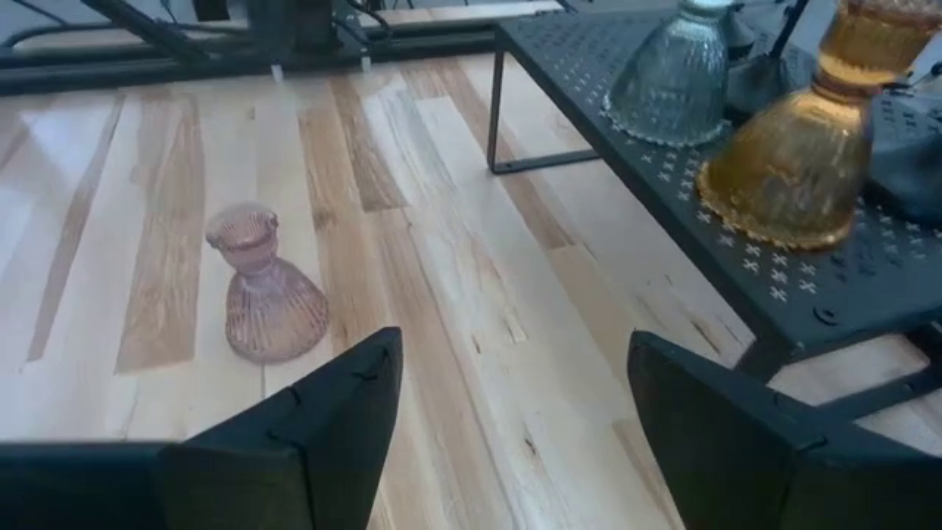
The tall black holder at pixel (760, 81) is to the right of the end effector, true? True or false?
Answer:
True
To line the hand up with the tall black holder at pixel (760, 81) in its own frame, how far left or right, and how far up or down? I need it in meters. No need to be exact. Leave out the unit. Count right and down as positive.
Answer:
(0.16, -0.06)
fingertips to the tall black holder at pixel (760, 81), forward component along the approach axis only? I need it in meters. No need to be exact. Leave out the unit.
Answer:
0.21
